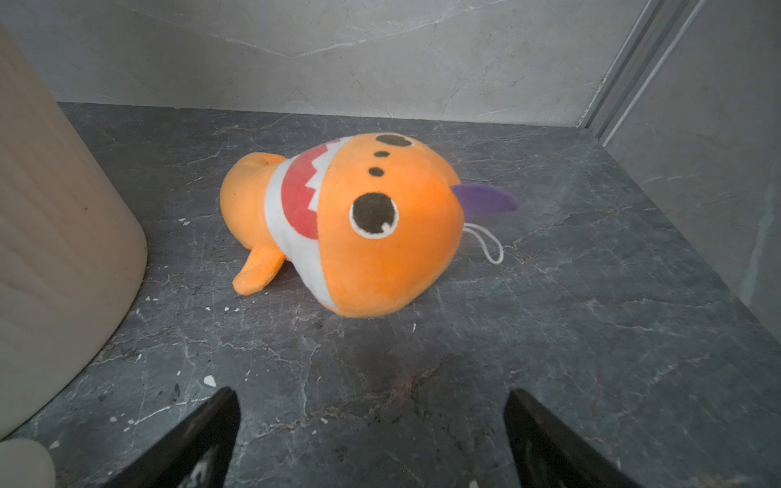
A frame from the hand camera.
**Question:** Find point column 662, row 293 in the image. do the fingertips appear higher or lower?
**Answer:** lower

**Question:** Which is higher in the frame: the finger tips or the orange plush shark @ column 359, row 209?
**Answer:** the orange plush shark @ column 359, row 209

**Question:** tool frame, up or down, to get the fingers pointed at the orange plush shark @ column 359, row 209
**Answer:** up

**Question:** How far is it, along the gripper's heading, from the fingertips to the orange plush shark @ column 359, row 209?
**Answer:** 6.8 cm

